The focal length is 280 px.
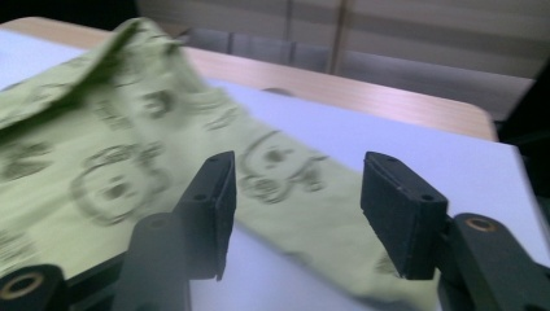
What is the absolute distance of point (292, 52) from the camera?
180.0cm

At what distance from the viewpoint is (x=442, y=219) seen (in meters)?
0.071

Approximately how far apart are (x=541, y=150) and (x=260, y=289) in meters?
1.177

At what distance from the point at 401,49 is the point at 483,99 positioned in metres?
0.591

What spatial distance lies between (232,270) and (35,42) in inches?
18.09

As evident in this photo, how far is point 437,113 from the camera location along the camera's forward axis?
1.089 feet

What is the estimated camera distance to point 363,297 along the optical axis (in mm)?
165

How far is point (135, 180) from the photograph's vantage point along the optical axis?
21.9 cm

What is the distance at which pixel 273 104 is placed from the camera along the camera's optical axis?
30.3 cm

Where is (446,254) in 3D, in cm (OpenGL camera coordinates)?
(4.2, -2.4, -6.8)

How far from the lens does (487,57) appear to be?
3.810 feet

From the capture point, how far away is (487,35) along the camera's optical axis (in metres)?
1.110

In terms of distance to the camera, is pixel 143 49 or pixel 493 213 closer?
pixel 493 213

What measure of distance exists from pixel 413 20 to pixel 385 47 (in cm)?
15.0

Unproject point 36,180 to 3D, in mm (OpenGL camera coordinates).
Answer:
(-188, -21, -221)

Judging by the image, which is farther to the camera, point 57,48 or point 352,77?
point 352,77

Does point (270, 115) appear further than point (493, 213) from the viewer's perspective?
Yes

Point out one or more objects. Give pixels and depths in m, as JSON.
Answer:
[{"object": "green baby suit", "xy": [130, 175], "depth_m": 0.223}]
